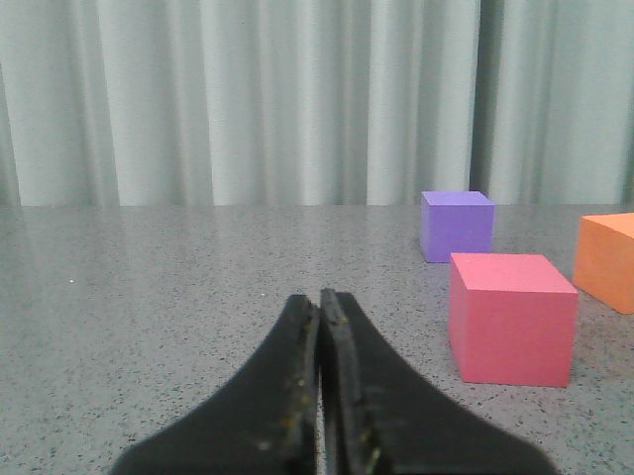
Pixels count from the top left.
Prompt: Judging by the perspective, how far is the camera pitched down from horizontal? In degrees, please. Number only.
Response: 18

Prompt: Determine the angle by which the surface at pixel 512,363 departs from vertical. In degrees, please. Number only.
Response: 1

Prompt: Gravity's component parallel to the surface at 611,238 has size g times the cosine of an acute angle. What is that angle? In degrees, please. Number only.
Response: 0

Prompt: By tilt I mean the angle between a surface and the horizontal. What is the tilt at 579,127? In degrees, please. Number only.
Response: 89

